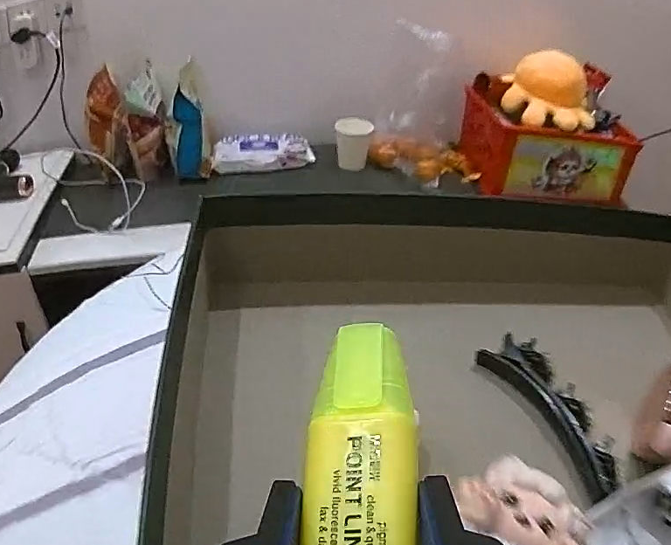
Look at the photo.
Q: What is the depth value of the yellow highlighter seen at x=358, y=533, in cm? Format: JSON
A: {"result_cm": 10.2}
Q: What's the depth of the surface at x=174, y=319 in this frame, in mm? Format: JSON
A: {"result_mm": 194}
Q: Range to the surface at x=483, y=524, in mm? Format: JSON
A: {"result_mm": 149}
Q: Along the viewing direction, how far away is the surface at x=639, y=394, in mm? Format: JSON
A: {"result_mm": 244}
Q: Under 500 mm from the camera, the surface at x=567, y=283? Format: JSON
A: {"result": true}
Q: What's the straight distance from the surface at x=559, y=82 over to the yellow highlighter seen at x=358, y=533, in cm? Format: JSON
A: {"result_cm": 100.7}
